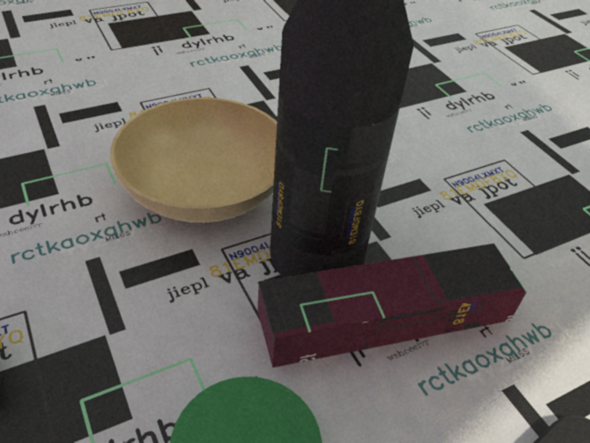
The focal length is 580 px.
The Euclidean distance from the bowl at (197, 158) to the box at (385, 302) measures 23.6 cm.
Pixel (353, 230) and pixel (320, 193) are 4.5 cm apart.
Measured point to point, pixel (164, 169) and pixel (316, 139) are 21.8 cm apart.
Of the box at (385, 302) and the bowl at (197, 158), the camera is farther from the bowl.
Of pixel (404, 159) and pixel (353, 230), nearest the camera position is pixel (353, 230).
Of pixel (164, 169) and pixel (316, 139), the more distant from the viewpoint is pixel (164, 169).
